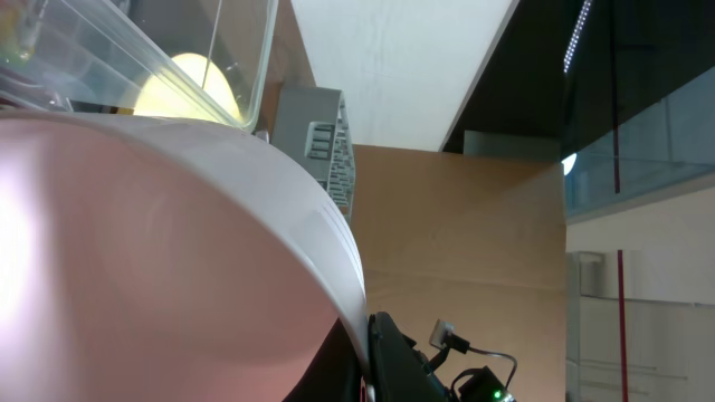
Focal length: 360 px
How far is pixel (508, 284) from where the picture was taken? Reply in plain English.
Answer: Pixel (508, 284) appears at a camera distance of 111.0 centimeters.
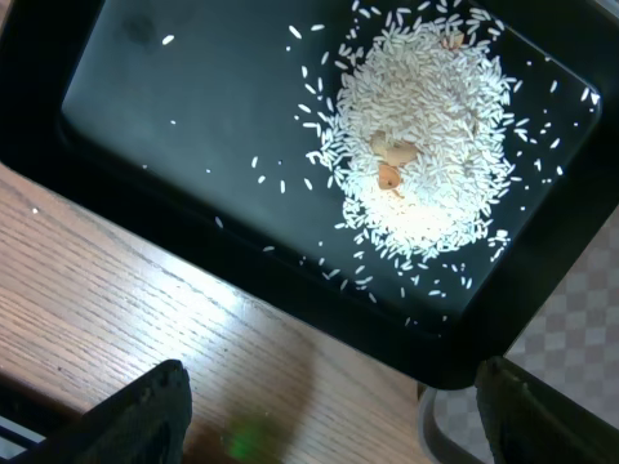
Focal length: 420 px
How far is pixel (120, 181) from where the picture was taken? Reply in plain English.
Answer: Pixel (120, 181) appears at a camera distance of 22.6 centimeters.
